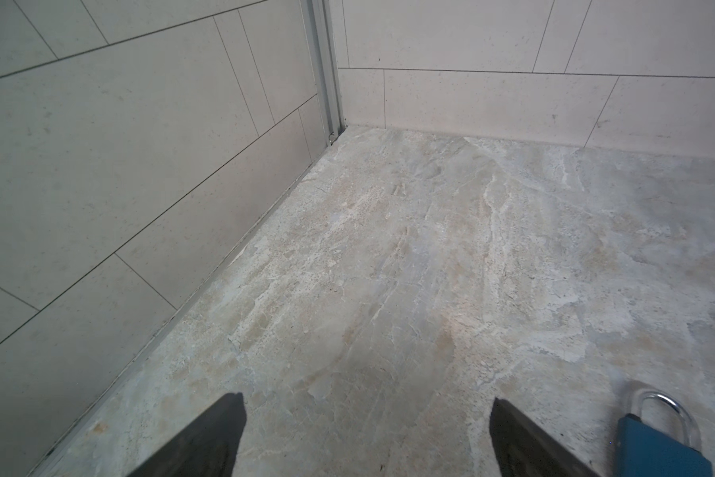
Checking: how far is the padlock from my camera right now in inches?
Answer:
around 5.7 inches
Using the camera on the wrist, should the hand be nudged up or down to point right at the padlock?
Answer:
down
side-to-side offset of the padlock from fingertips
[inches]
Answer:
6.1 inches right
